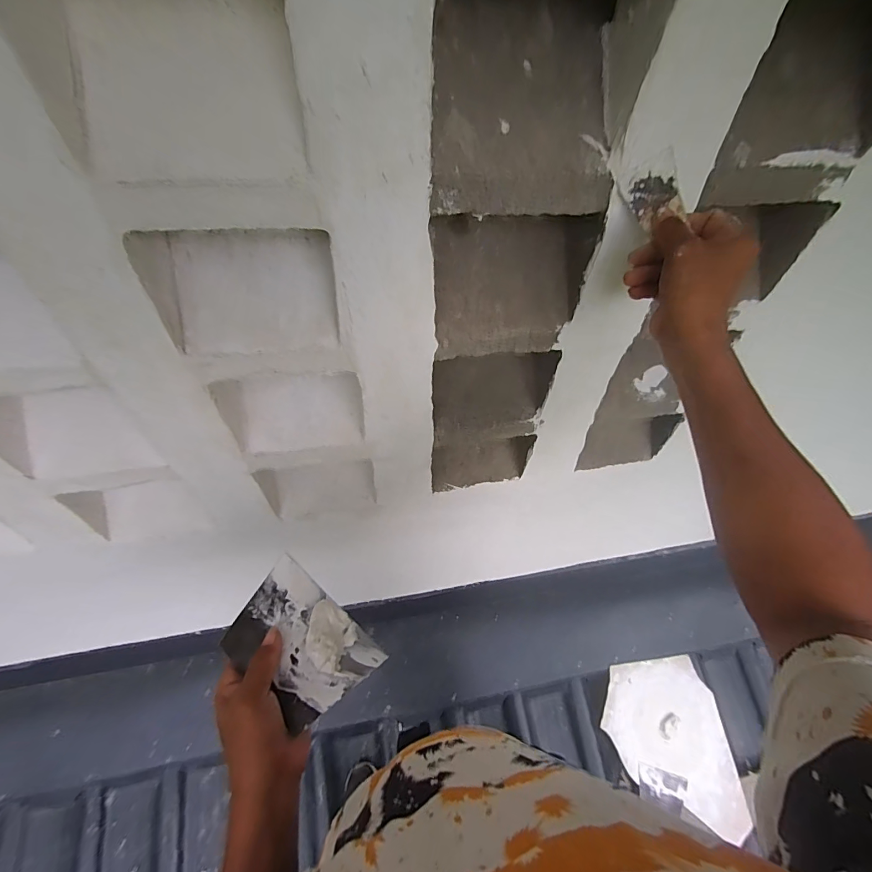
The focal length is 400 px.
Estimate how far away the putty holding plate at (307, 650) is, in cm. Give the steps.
Endpoints: (250, 598), (343, 696)
True size ≈ 12.8 cm
Apparent size = √((343 − 250)² + (696 − 598)²) = 135 px
Depth = focal length × true size / apparent size = 400 × 12.8 / 135 = 37.9 cm
